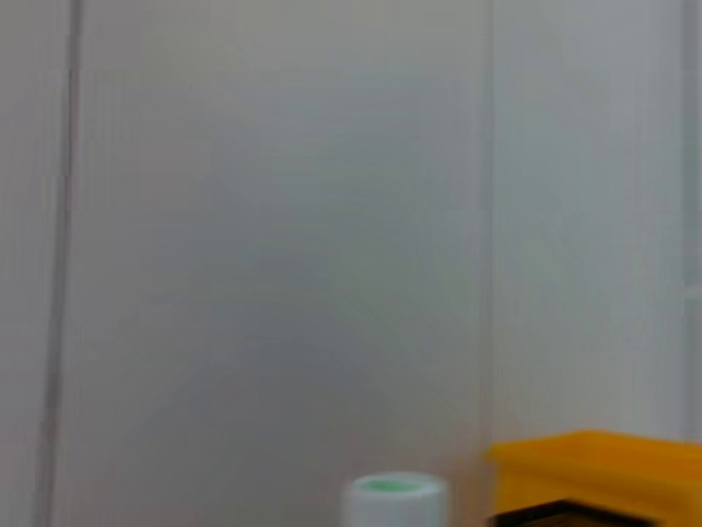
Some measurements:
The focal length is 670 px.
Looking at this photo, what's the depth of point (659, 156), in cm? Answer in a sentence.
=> It's roughly 83.0 cm from the lens.
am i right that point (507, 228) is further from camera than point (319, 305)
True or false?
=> True
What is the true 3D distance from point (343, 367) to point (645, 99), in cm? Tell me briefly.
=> About 54.0 cm.
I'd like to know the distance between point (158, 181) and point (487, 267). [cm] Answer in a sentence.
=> The distance is about 32.7 cm.
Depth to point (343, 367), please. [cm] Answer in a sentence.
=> I'd say 53.9 cm.
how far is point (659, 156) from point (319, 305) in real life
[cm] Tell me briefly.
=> Roughly 53.4 cm.
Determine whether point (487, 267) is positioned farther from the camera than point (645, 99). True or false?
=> False
